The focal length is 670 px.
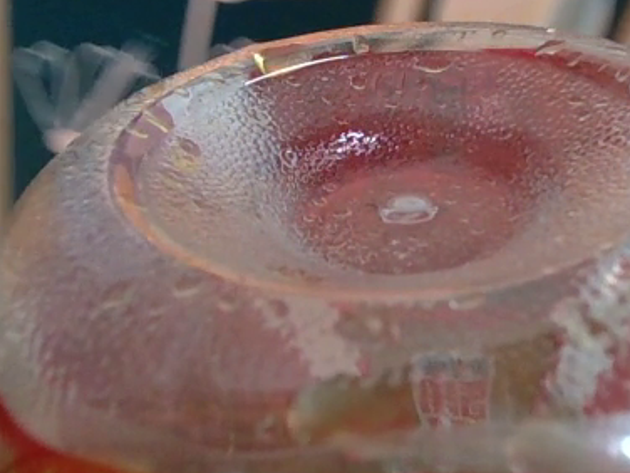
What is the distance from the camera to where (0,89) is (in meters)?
0.439

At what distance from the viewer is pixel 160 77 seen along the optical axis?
0.496m

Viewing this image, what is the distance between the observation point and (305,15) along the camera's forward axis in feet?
1.755

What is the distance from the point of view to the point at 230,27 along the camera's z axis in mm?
503

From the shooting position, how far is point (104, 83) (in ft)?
1.554

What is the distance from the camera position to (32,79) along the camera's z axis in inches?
17.55

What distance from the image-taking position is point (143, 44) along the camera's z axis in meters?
0.472

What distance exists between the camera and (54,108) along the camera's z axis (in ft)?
1.527

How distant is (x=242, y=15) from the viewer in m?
0.502
